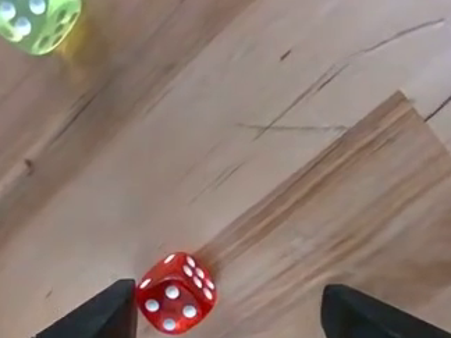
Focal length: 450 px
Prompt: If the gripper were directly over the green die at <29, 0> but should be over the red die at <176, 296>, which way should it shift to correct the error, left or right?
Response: right

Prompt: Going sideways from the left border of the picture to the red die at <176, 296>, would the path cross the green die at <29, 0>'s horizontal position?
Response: yes

